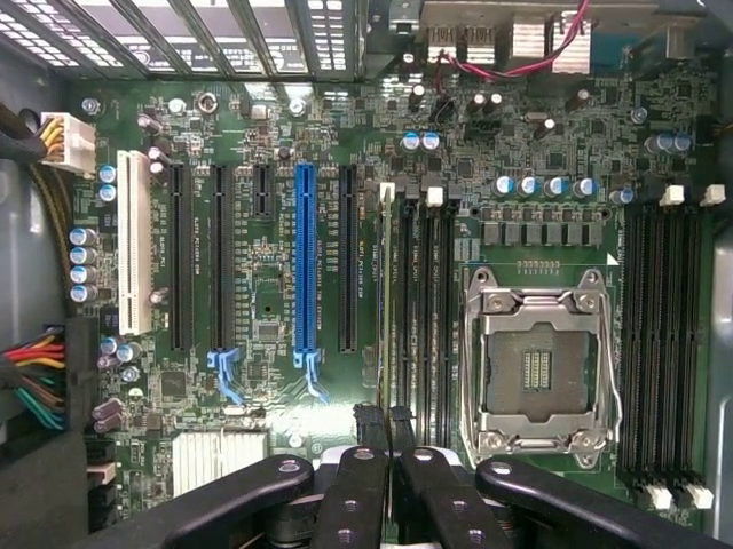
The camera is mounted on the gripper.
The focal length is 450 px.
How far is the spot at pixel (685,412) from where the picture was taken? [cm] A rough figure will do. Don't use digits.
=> Twenty-three centimetres
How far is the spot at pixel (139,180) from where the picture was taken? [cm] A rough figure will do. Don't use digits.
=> Twenty-one centimetres
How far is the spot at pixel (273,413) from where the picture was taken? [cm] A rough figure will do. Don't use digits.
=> Twenty-three centimetres
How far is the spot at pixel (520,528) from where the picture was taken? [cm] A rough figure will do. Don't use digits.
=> Ten centimetres
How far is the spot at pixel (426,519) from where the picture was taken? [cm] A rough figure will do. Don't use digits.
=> Eight centimetres
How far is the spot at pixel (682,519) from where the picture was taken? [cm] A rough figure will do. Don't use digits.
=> Twenty-four centimetres
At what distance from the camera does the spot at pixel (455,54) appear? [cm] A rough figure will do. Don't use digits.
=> Twenty-one centimetres
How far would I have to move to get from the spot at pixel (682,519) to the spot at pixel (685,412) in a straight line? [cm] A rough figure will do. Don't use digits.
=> Six centimetres
